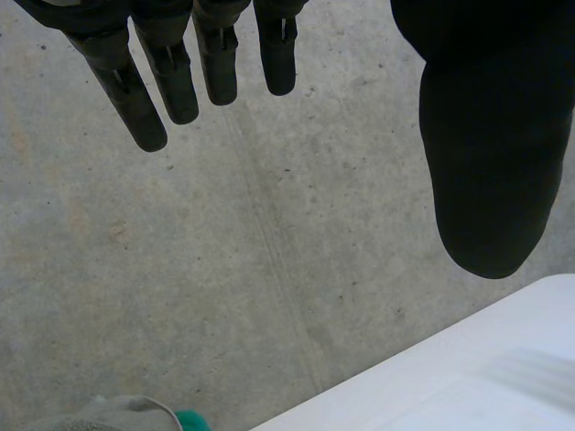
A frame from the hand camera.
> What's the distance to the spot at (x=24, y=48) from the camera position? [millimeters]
It's about 596 mm away.
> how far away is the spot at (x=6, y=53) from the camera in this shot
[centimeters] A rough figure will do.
Roughly 59 cm.
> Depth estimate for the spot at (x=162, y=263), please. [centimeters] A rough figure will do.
The camera is 62 cm from the spot at (x=162, y=263).
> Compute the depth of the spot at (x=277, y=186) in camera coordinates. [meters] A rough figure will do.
Around 0.70 m.
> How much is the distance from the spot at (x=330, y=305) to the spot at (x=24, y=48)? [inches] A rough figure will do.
~28 in
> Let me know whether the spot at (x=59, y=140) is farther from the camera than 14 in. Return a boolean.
true
